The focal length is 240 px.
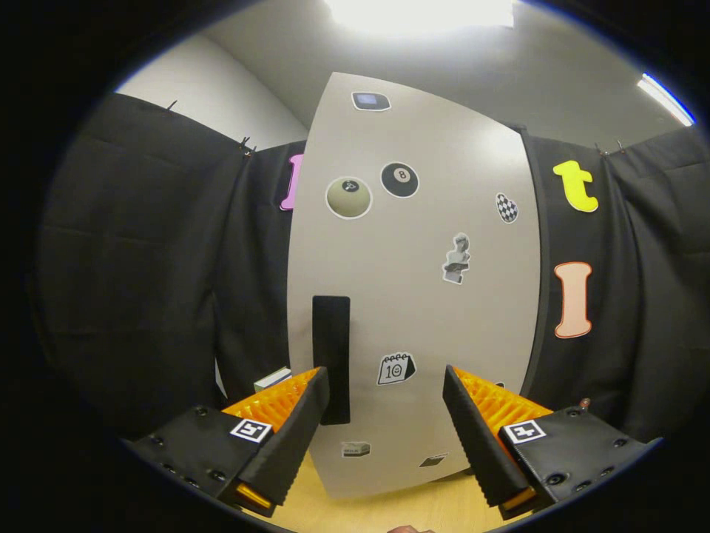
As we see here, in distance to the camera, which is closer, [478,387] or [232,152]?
[478,387]

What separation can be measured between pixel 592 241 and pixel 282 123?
8.231 ft

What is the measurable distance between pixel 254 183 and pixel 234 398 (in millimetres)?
1053

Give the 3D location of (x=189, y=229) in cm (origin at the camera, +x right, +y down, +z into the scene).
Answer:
(-68.0, -17.7, 80.8)

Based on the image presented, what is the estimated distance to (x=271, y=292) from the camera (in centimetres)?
82.0

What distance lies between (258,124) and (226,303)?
5.693 feet

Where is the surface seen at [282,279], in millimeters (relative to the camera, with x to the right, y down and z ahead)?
(-250, 49, 813)

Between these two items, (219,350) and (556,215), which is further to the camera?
(219,350)

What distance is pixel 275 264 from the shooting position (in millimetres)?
830

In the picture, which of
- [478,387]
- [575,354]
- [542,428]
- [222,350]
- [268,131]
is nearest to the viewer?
[542,428]

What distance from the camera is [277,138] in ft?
6.00

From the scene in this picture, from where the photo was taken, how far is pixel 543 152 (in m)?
0.64

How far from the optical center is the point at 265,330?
808 mm

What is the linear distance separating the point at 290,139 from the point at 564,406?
284.1 cm

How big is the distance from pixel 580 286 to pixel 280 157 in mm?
1280

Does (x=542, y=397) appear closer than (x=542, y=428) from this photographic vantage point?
No

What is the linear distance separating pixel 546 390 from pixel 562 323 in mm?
288

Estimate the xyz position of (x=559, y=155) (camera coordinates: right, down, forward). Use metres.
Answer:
(0.787, -0.537, 0.609)

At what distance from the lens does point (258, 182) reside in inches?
36.04

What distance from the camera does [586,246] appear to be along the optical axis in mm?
553

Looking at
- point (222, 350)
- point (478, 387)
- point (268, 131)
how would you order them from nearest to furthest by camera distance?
point (478, 387) → point (222, 350) → point (268, 131)

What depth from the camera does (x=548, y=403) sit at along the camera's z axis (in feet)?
1.70

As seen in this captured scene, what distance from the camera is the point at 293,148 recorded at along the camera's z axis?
0.89 metres
